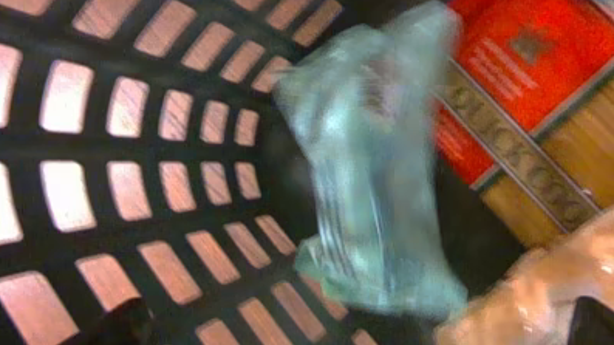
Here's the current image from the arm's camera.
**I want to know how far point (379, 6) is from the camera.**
Around 22.0 cm

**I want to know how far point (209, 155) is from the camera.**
Around 20.8 cm

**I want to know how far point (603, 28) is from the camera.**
Around 18.0 cm

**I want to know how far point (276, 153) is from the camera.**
Around 23.6 cm

